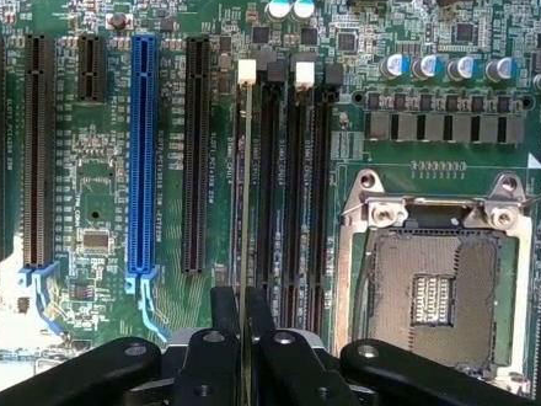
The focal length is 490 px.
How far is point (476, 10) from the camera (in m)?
0.187
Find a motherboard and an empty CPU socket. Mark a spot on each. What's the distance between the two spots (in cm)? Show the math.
Motherboard: at (102, 225), depth ≈ 19.4 cm
Empty CPU socket: at (437, 287), depth ≈ 19.1 cm
Difference in the image plane ≈ 13.5 cm
Depth difference = 19.4 − 19.1 = 0.3 cm
Straight-line distance = √(difference in the image plane² + depth difference²) = √(13.5² + 0.3²) = 13.5 cm
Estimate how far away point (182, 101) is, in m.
0.191
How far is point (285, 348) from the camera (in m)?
0.104
